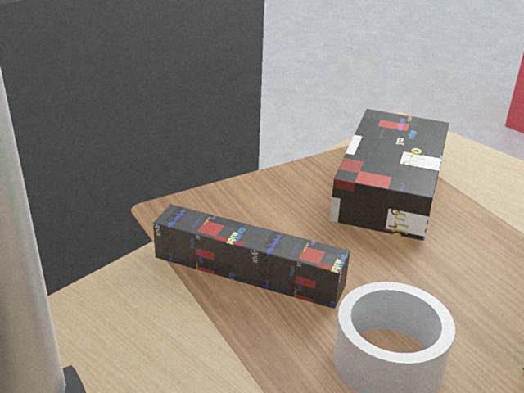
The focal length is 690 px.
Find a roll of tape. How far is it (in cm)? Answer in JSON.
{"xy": [399, 317], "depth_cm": 62.0}
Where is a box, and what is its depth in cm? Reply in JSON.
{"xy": [390, 174], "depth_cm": 75.1}
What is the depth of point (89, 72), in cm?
94.2
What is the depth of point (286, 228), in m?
0.76
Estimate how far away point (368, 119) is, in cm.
86.0
